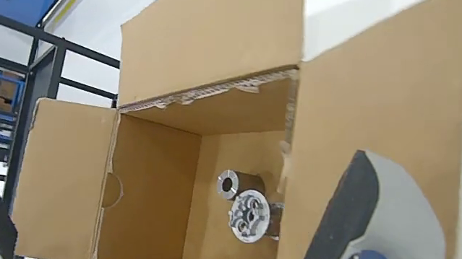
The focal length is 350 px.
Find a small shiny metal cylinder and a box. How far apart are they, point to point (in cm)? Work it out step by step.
Small shiny metal cylinder: at (232, 183), depth ~ 43.1 cm
Box: at (116, 194), depth ~ 48.8 cm
Gap in the image plane ~ 15.5 cm
Depth gap = 48.8 - 43.1 = 5.7 cm
Distance = sqrt(gap in the image plane**2 + depth gap**2) = sqrt(15.5**2 + 5.7**2) = 16.5 cm
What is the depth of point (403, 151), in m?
0.16
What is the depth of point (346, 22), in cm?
41.2
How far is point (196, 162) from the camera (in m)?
0.57
